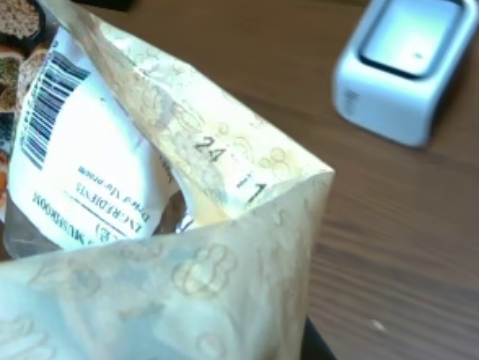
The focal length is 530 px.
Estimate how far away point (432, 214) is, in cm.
43.0
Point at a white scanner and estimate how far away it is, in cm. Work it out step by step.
Location: (422, 18)
Opposite edges: (354, 33), (450, 76)
Apparent size = sqrt((450 - 354)^2 + (76 - 33)^2) = 105 px
Actual size: about 9.3 cm
Distance = focal length * actual size / apparent size = 530 * 9.3 / 105 = 46.9 cm
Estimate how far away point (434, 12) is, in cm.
45.5
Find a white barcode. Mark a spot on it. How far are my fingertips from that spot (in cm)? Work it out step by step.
Where the fingertips would meet: pixel (200, 308), depth: about 9.5 cm
White barcode: pixel (64, 75), depth: about 10.7 cm
Forward = object depth - fingertip depth = 10.7 - 9.5 = 1.2 cm
Right of the fingertips: about -2.8 cm
Down from the fingertips: about -4.3 cm
Distance = sqrt(forward^2 + right^2 + down^2) = sqrt(1.2^2 + (-2.8)^2 + (-4.3)^2) = 5.3 cm
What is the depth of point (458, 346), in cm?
36.4
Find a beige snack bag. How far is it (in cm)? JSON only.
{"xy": [153, 321], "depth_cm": 6.0}
